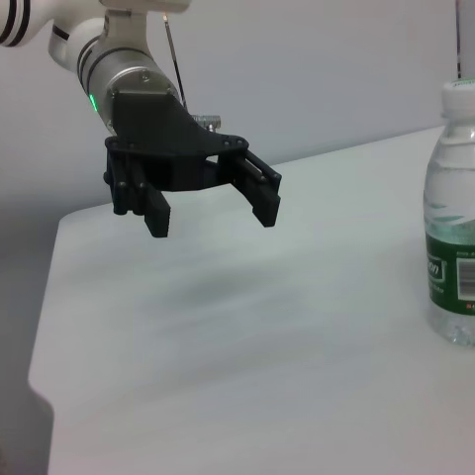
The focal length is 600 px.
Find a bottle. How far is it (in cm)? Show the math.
Pixel: (472, 182)
Edge pixels: (472, 78), (472, 345)
Size in the image = 345 - 78 = 267 px
Real size: about 18.2 cm
Depth = focal length * real size / size in the image = 600 * 18.2 / 267 = 40.9 cm
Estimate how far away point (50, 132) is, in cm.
77.3
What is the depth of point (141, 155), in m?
0.37
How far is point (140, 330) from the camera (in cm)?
51.3
